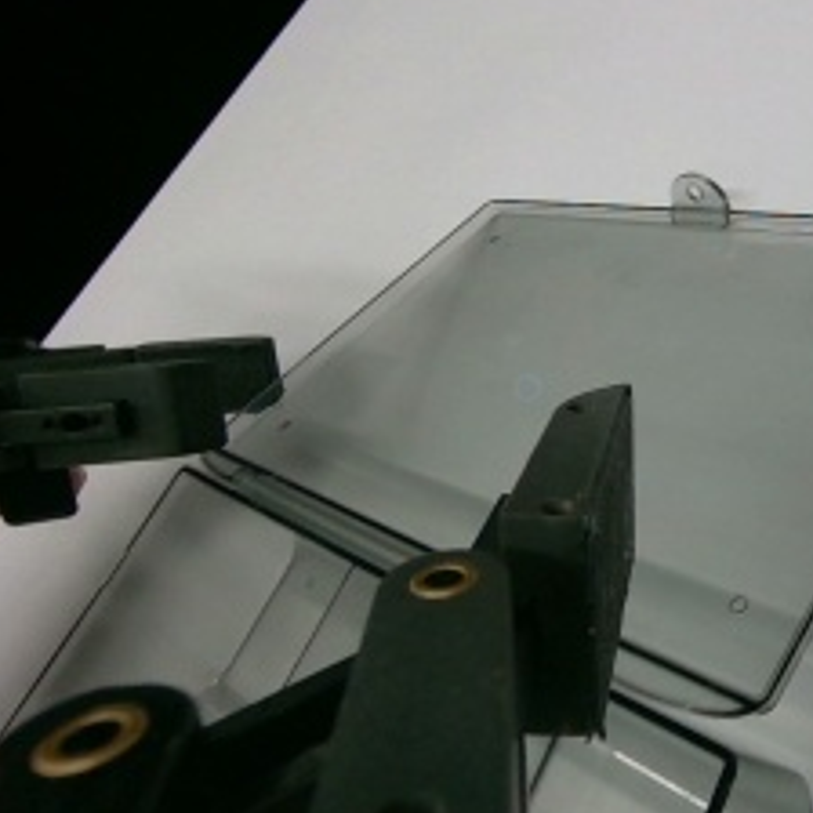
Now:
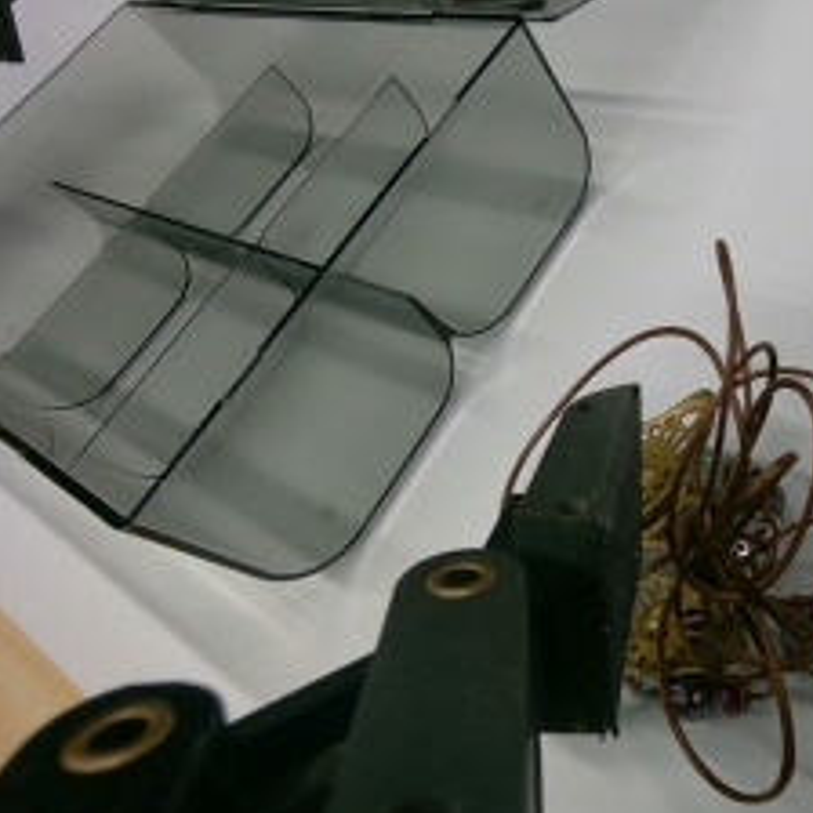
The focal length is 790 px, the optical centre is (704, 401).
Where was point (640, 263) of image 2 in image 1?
out of view
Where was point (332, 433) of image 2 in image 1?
out of view
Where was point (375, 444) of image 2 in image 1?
out of view
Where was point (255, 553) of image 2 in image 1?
out of view
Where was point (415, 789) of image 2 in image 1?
on the gripper
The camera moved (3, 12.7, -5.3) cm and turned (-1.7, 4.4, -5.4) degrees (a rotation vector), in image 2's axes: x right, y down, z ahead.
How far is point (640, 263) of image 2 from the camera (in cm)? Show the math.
Match in image 1: out of view, so can't triangulate
Depth ≈ 18.2 cm
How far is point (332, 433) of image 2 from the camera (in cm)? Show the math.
Match in image 1: out of view, so can't triangulate
Depth ≈ 15.4 cm
